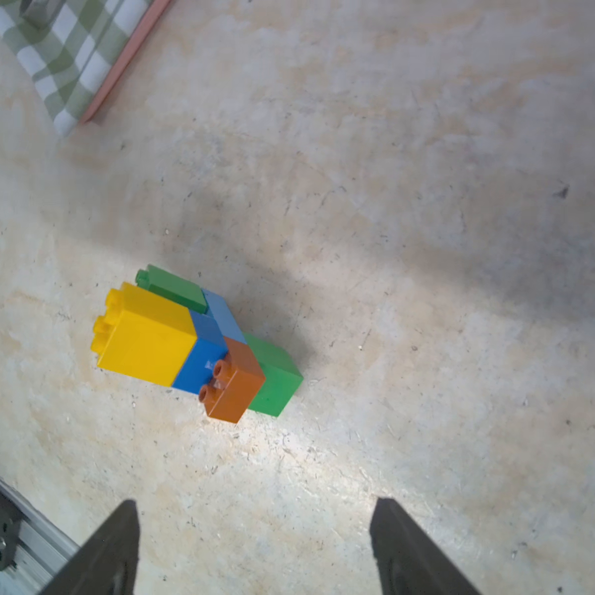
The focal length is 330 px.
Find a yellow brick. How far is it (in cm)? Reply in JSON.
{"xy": [146, 337], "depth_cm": 15.8}
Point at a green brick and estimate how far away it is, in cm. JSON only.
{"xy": [281, 373], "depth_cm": 20.2}
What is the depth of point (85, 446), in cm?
32.9
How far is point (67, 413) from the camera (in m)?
0.338
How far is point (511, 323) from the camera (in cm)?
18.3
